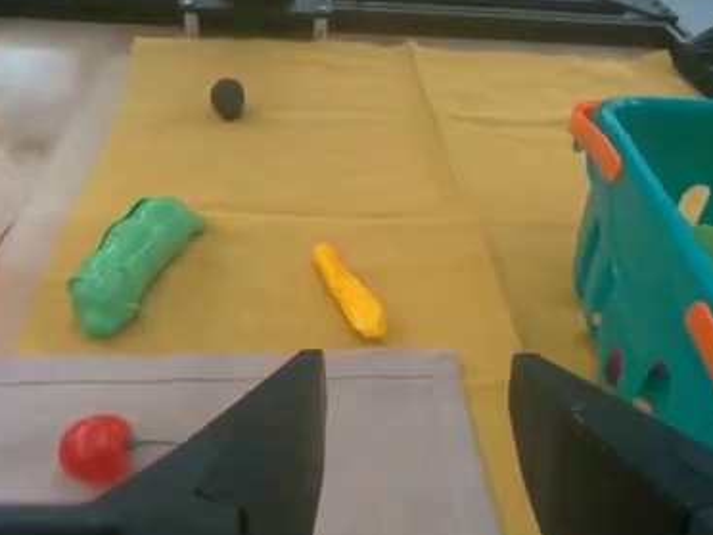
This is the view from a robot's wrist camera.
Taking depth into account, what's the distance between the spot at pixel <119, 493> and the spot at pixel <39, 250>? Round it.
11 inches
Measure how far the spot at pixel <64, 361> and the spot at pixel <204, 254> are from each other. Round it.
3 inches
How much extra depth does the spot at pixel <204, 254> have over the spot at pixel <119, 493>? Round it.
10 inches
